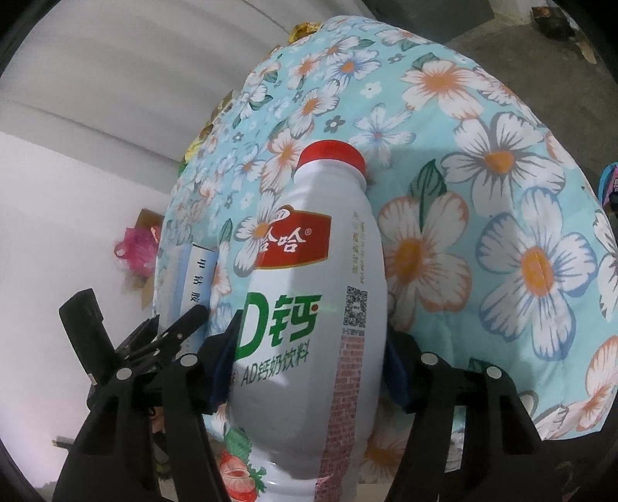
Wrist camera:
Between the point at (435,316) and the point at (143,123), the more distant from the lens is the point at (143,123).
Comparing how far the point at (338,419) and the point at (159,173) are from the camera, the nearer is the point at (338,419).
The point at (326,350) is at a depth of 73 mm.
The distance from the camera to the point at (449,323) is 84 mm.
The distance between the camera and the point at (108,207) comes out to 923 mm.
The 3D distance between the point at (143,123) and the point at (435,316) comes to 1325 mm.
